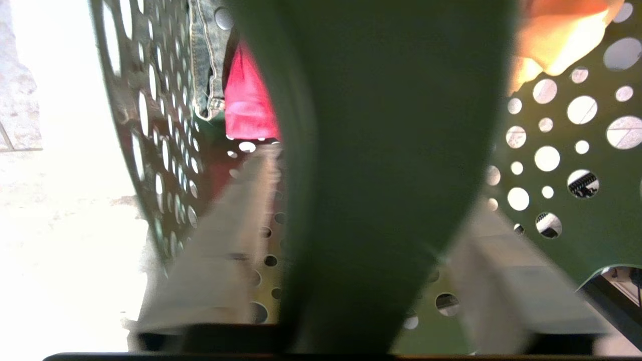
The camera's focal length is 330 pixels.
Question: Pick the farther one: point (95, 333) or point (51, 131).
Answer: point (95, 333)

Question: Point (83, 235): less than 70 cm from camera?
Answer: yes

Question: Looking at this photo, would you say point (35, 94) is nearer to the camera than point (72, 242)?
Answer: yes

Question: Ranking point (83, 75) and point (67, 210) by distance from the camera, which comes out farther?
Answer: point (67, 210)

Question: Judging from the image, how far is point (95, 333) from point (83, 235) in cm?
Answer: 22.9 cm

